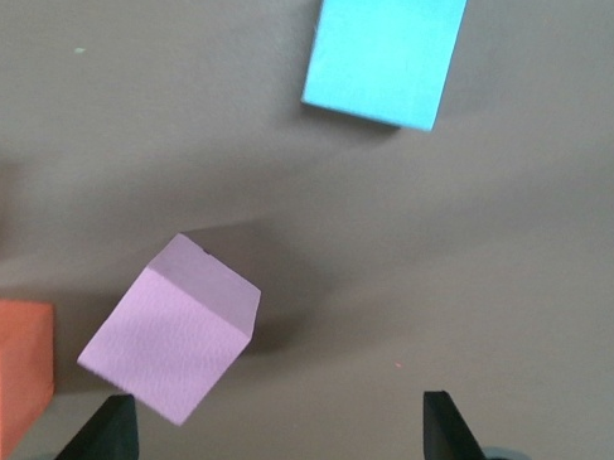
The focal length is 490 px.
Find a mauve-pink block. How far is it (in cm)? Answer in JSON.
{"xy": [172, 339], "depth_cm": 23.3}
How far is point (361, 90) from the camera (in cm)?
21.1
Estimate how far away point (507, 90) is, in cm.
27.0
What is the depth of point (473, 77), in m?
0.268
